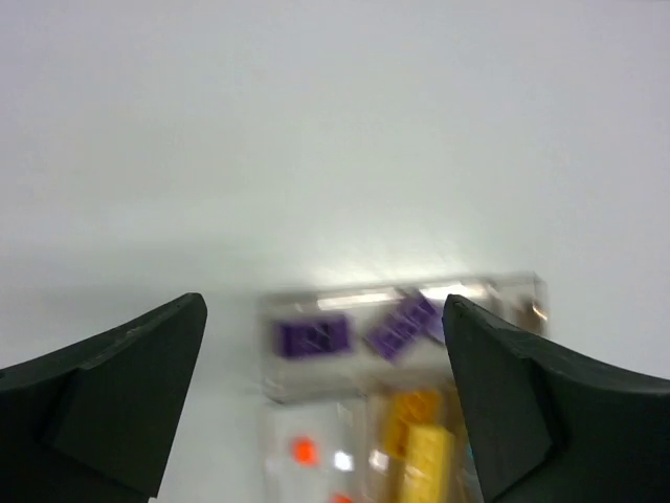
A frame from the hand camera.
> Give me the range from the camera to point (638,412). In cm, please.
About 5.2 cm.
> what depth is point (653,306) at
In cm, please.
Approximately 41.8 cm.
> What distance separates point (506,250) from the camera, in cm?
The depth is 39.8 cm.
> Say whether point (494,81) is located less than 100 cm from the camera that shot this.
yes
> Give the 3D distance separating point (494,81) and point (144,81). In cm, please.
Best guess: 33.3 cm.
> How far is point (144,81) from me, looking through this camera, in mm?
It's about 359 mm away.
